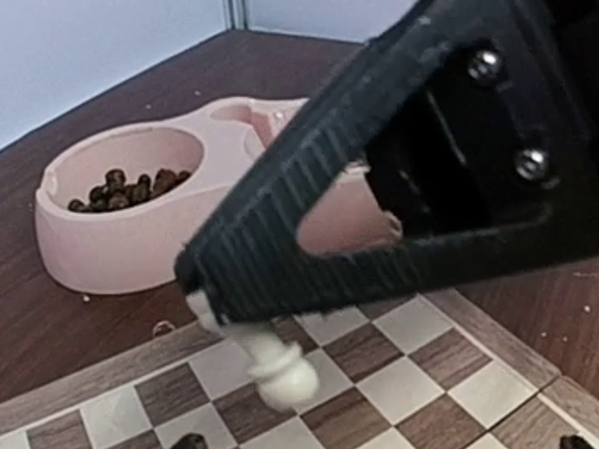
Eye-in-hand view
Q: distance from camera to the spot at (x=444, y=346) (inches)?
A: about 10.8 in
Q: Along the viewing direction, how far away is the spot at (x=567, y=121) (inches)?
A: about 4.0 in
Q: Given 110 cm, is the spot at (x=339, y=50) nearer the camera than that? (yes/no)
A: yes
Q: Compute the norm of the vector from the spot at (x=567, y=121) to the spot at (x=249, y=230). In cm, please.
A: about 6.4 cm
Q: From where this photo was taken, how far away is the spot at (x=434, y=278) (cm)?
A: about 9.9 cm
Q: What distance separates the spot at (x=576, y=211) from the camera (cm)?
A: about 10.2 cm
